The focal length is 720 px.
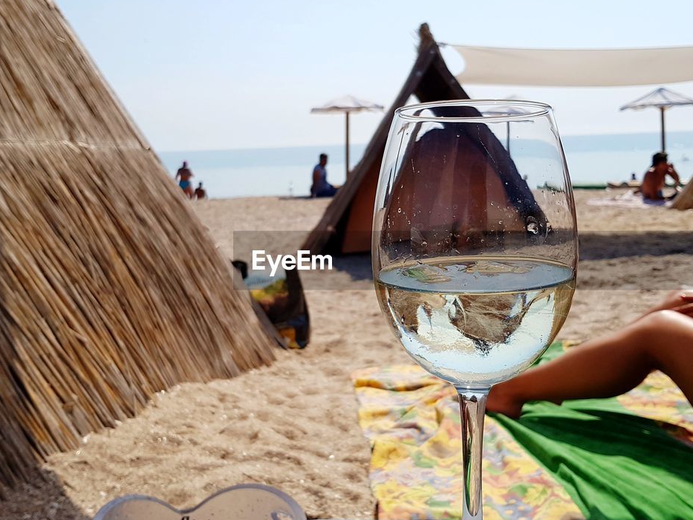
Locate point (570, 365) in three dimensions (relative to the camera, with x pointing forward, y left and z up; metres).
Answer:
(2.51, -0.79, -0.37)

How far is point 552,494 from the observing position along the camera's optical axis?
2.18 metres

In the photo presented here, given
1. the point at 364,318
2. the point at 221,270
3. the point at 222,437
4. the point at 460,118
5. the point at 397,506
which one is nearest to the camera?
the point at 460,118

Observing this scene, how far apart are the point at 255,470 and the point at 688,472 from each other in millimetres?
1413

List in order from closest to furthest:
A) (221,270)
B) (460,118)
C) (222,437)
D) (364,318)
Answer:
(460,118)
(222,437)
(221,270)
(364,318)

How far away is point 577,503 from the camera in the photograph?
2122 mm

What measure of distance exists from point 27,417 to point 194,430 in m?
0.60

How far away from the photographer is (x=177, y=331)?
10.3 ft

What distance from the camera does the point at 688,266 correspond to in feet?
20.0

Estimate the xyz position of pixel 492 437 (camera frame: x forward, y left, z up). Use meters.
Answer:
(2.60, -0.53, -0.65)

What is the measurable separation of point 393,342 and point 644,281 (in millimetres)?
2486

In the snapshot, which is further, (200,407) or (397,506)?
(200,407)

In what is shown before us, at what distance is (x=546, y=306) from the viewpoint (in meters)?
0.59

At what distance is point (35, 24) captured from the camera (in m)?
3.02

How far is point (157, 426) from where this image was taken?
2.72 metres

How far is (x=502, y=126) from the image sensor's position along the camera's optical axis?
57 cm

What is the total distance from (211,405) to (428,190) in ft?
8.33

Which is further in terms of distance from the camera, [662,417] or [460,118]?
[662,417]

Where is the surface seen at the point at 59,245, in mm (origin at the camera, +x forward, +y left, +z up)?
(2755, 1074, 55)

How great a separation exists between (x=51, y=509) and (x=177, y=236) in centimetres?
146

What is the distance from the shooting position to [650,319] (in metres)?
2.34

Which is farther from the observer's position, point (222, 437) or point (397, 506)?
point (222, 437)

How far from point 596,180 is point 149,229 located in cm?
2931
